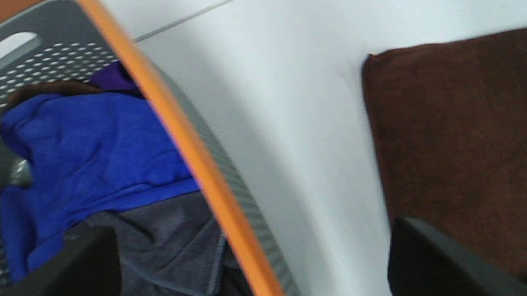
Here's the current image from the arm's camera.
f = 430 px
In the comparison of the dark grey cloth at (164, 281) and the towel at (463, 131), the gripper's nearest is the dark grey cloth.
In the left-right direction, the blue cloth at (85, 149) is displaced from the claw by 161 millimeters left.
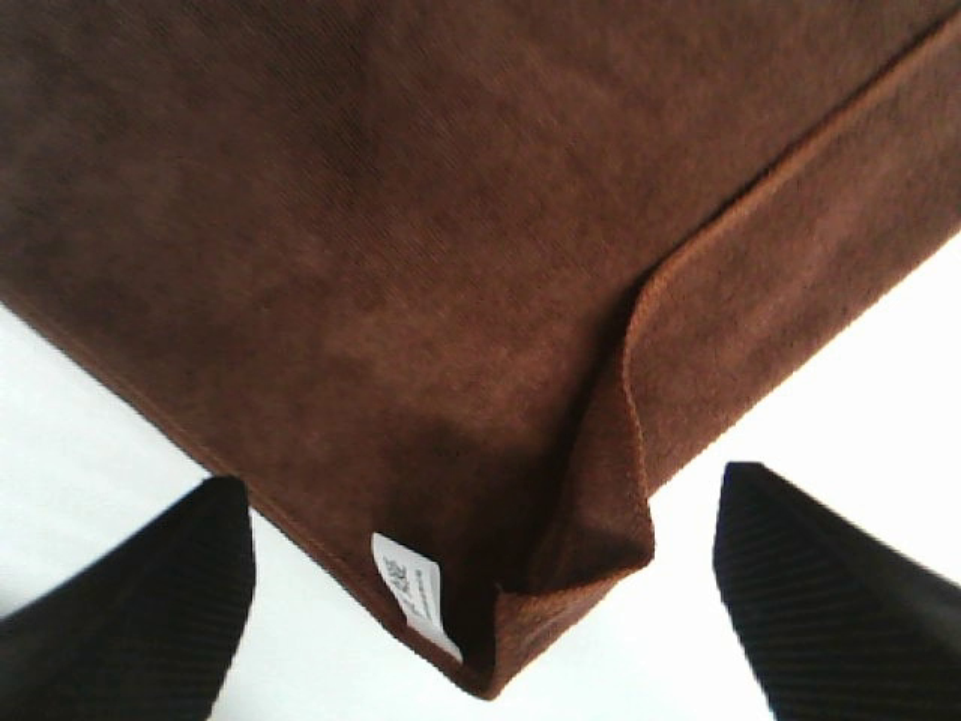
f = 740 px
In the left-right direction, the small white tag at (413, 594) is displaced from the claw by 17 millimeters left.
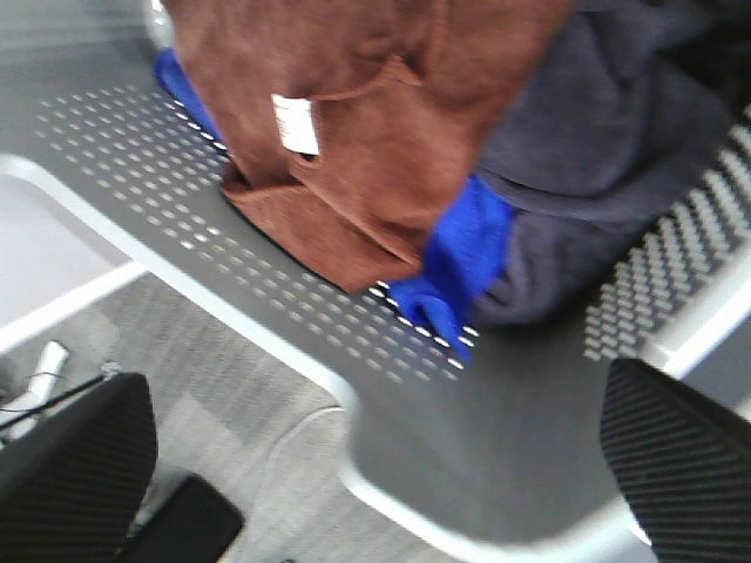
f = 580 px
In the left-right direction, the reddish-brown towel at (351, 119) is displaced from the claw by 8 millimeters left.
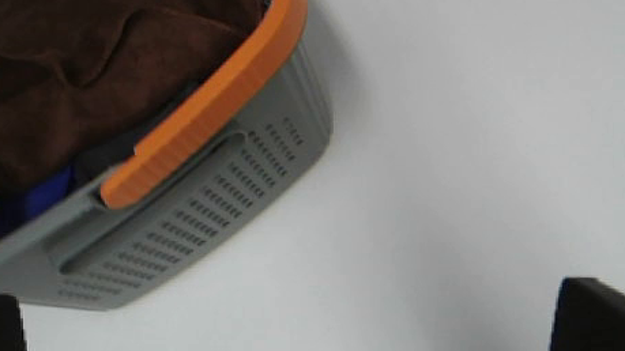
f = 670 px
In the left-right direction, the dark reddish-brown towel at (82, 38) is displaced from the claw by 138 millimeters left.
